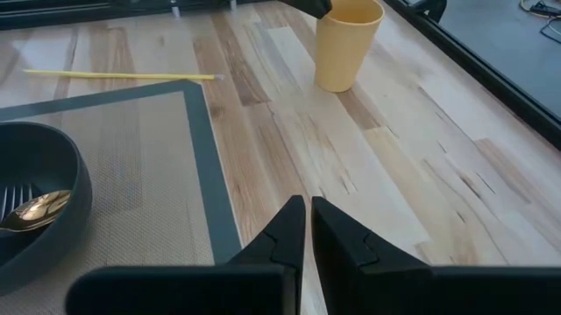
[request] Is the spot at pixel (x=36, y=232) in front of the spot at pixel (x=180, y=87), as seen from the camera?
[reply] yes
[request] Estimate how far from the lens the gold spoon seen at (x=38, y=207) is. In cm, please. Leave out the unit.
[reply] 25.1
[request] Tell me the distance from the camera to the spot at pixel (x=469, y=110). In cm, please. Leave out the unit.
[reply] 39.4
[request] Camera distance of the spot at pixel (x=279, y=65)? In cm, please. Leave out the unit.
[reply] 44.3
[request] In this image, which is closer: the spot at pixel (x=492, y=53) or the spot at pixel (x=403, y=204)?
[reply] spot at pixel (x=403, y=204)
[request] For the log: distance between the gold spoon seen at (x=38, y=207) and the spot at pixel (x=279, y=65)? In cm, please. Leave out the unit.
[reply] 34.6
